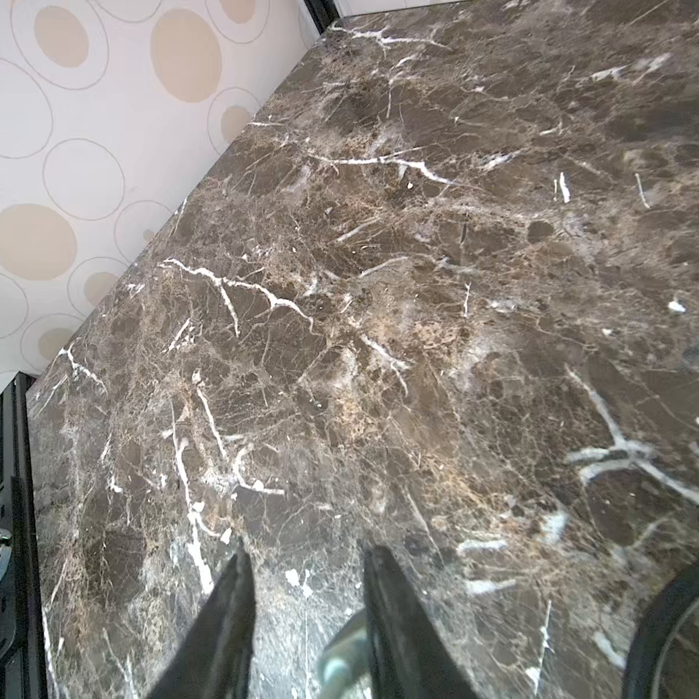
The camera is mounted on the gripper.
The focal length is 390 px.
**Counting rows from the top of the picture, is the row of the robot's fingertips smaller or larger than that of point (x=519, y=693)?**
smaller

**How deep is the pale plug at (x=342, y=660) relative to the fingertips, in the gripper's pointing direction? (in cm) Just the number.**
5

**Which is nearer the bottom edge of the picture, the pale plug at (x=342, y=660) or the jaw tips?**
the pale plug at (x=342, y=660)

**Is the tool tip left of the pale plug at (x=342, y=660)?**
yep

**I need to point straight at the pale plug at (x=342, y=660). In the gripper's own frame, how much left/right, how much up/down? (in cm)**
2 to the right, 14 down

